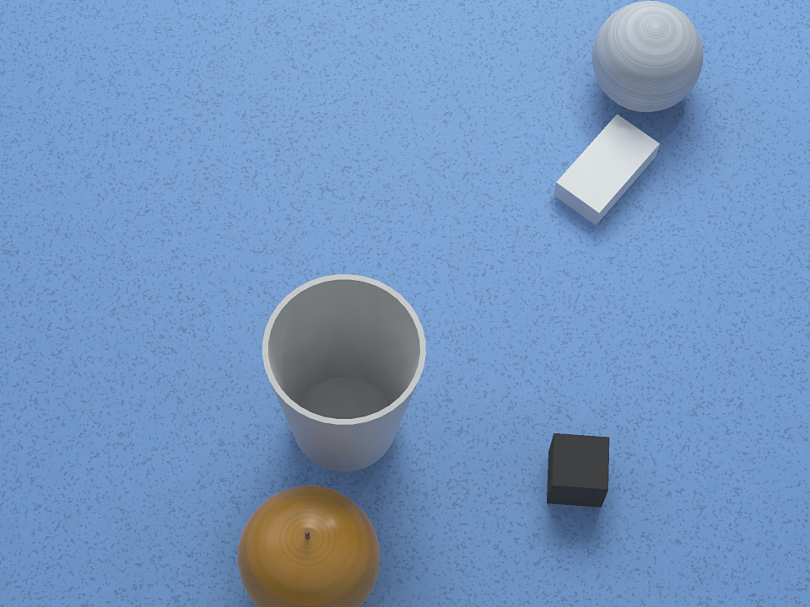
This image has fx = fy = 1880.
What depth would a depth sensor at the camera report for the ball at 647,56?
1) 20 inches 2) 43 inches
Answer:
2)
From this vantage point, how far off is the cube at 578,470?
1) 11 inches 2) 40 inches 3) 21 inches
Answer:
2)
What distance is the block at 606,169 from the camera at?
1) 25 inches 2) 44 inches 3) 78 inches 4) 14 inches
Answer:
2)
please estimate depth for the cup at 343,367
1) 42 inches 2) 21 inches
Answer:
1)
